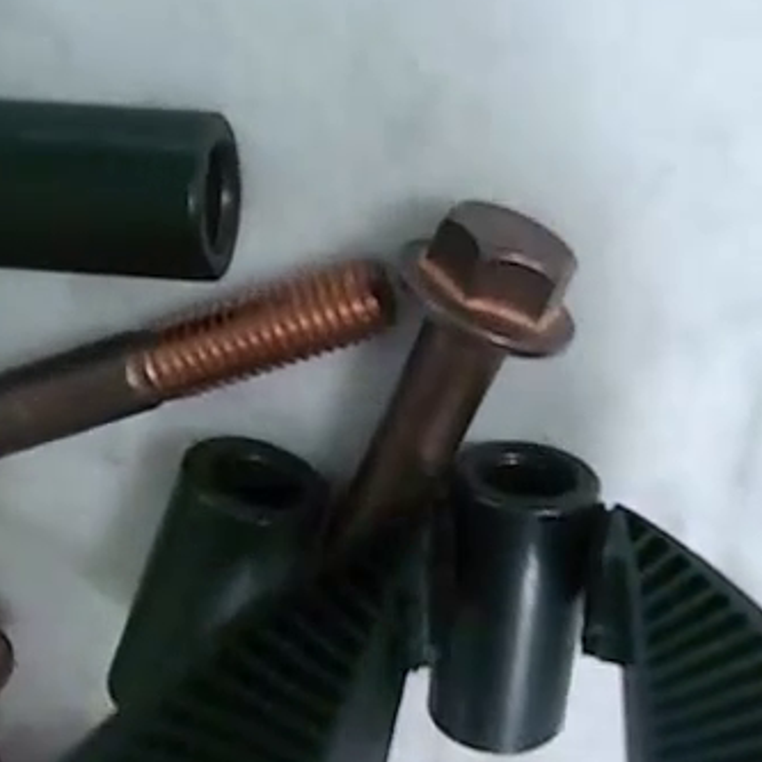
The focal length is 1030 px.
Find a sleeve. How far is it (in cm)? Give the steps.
Position in the image: (516, 621)
Edges: (490, 751), (535, 445)
Span in pixels = √((535 - 490)² + (751 - 445)²) = 309 px
True span ≈ 3.7 cm
Distance from the camera = focal length · true span / span in pixels = 1030 · 3.7 / 309 = 12.3 cm
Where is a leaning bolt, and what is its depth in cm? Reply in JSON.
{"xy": [424, 403], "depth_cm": 11.5}
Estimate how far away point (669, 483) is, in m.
0.13
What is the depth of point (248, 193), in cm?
11.2
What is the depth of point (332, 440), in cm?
12.5
